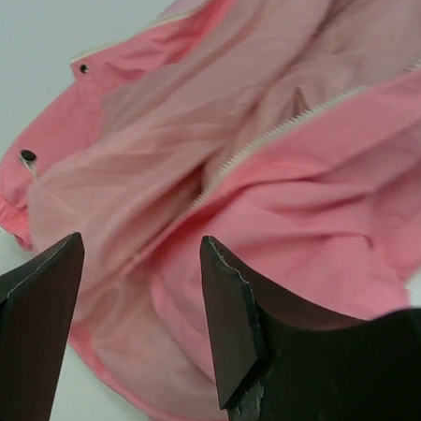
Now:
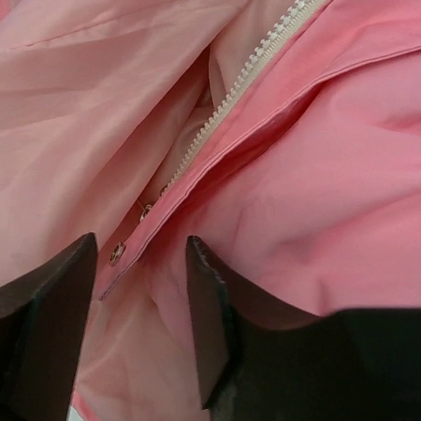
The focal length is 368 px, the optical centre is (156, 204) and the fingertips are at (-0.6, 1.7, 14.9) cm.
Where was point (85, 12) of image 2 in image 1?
[145, 141]
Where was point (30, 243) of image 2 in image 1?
[93, 245]
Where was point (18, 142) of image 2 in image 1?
[99, 194]
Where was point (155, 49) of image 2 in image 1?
[175, 161]
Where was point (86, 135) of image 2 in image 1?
[133, 196]
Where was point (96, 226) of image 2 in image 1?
[127, 246]
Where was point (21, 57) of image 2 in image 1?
[111, 156]
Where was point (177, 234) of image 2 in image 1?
[169, 254]
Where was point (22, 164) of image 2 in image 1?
[98, 205]
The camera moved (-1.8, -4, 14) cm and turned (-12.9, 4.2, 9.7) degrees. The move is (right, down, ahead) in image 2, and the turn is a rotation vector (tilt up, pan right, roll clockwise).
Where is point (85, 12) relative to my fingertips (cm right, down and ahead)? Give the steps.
Same point in image 1: (145, 141)
Lens distortion: small
Corrected for the turn = (145, 141) rotated by (12.9, -4.2, -9.7) degrees = (98, 56)
Shift in y = 56 − 12 = 44 px
Pixels from centre = 56 − 204 = -148 px
Depth = (focal length × move down − pixels from centre × move ahead) ÷ shift = (368 × (-4) − (-148) × 14) ÷ 44 = (-1472 − (-2072)) ÷ 44 = 600 ÷ 44 = 13.6 cm
Right of the camera = (x − centre x) × depth ÷ focal length = (85 − 156) × 13.6 ÷ 368 = -2.6 cm
Down from the camera = (y − centre y) × depth ÷ focal length = (12 − 204) × 13.6 ÷ 368 = -7.1 cm
Offset = (right, down, depth) − fingertips = (-2.6, -7.1, 13.6) − (-0.6, 1.7, 14.9) = (-2.0, -8.8, -1.3) cm
Would the fingertips close on that exact spot? no
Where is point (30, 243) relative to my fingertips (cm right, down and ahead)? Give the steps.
Same point in image 1: (93, 245)
Lens distortion: small
Corrected for the turn = (93, 245) rotated by (12.9, -4.2, -9.7) degrees = (66, 175)
Shift in y = 175 − 243 = -68 px
Pixels from centre = 175 − 204 = -29 px
Depth = (focal length × move down − pixels from centre × move ahead) ÷ shift = (368 × (-4) − (-29) × 14) ÷ (-68) = (-1472 − (-406)) ÷ (-68) = -1066 ÷ (-68) = 15.7 cm
Right of the camera = (x − centre x) × depth ÷ focal length = (30 − 156) × 15.7 ÷ 368 = -5.4 cm
Down from the camera = (y − centre y) × depth ÷ focal length = (243 − 204) × 15.7 ÷ 368 = 1.7 cm
Offset = (right, down, depth) − fingertips = (-5.4, 1.7, 15.7) − (-0.6, 1.7, 14.9) = (-4.8, 0.0, 0.8) cm
Would the fingertips close on that exact spot? maybe
